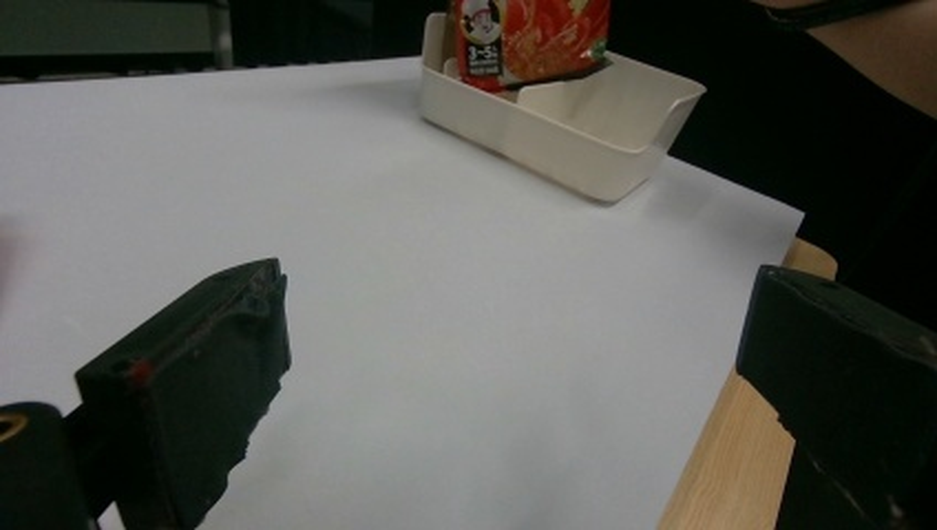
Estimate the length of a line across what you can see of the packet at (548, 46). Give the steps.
Physical size ≈ 12.9 cm
Edges: (456, 46), (604, 46)
Size in the image = 604 - 456 = 148 px
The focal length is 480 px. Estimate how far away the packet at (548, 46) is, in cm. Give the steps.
Depth = focal length × physical size / size in the image = 480 × 12.9 / 148 = 41.8 cm
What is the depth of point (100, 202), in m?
0.265
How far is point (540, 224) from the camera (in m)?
0.351
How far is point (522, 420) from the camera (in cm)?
20.7
